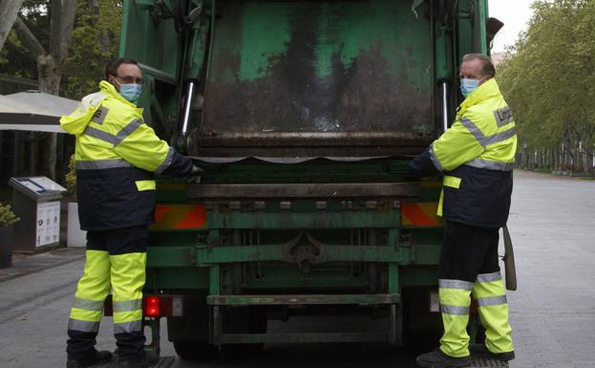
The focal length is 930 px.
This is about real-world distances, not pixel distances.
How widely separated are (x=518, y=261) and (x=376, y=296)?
7722 mm

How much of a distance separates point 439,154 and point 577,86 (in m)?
51.6

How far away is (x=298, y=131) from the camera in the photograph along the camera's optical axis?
5906mm

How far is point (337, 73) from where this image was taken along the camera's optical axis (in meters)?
6.04

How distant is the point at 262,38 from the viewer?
6.09 m

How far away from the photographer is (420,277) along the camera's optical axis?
17.2ft

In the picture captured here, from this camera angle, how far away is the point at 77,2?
900 inches

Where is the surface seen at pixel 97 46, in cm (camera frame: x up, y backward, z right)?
(307, -2083, -445)

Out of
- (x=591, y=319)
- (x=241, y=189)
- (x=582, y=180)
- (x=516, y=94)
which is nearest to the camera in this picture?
(x=241, y=189)

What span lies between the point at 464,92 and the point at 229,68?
5.24 ft

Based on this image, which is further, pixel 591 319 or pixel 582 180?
pixel 582 180

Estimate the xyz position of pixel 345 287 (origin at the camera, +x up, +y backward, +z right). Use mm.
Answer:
(-586, -5305, 271)

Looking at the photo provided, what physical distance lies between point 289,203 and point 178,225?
663 mm

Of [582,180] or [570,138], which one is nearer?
[582,180]

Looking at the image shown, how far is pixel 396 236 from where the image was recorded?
16.8 feet

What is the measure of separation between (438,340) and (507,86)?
6622 cm

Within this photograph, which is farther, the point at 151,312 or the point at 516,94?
the point at 516,94

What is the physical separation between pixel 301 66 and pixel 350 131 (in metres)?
0.56

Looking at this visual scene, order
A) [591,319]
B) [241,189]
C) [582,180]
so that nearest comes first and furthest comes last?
[241,189], [591,319], [582,180]

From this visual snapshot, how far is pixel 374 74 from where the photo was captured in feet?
19.7

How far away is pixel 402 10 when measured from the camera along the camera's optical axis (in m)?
6.08

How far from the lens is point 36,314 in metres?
8.30

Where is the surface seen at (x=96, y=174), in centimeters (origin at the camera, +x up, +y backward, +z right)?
(5, -509, -109)
